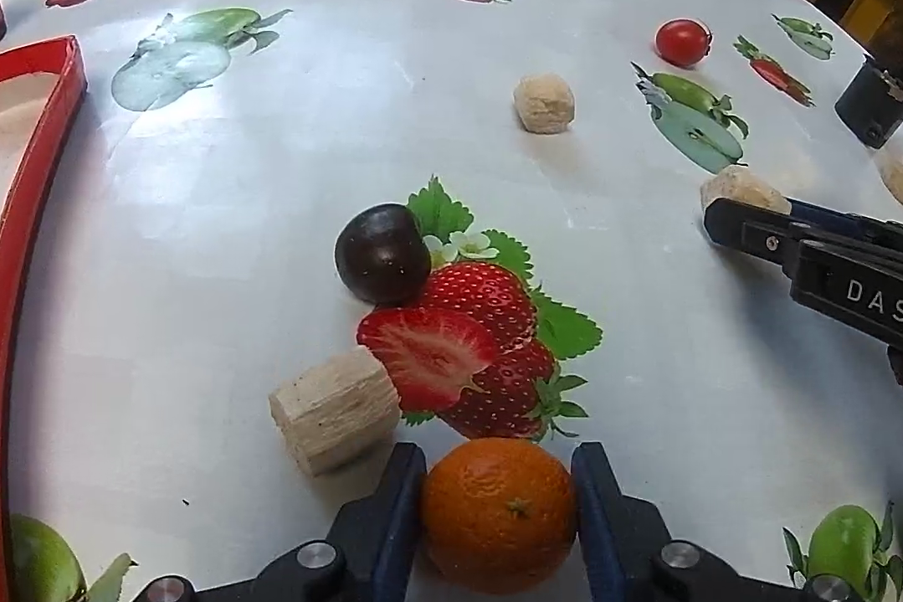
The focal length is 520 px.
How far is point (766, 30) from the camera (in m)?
0.411
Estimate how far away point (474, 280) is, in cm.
16.3
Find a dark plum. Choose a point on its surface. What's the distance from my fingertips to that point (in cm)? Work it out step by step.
Where the fingertips would meet: at (495, 459), depth ≈ 13.1 cm
Dark plum: at (382, 264), depth ≈ 13.5 cm
Forward = object depth - fingertip depth = 13.5 - 13.1 = 0.4 cm
Right of the fingertips ≈ -3.0 cm
Down from the fingertips ≈ -5.1 cm
Total distance = √(forward² + right² + down²) = √(0.4² + (-3.0)² + (-5.1)²) = 5.9 cm
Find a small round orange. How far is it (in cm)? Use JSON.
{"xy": [500, 515], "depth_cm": 9.9}
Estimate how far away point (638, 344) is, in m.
0.167
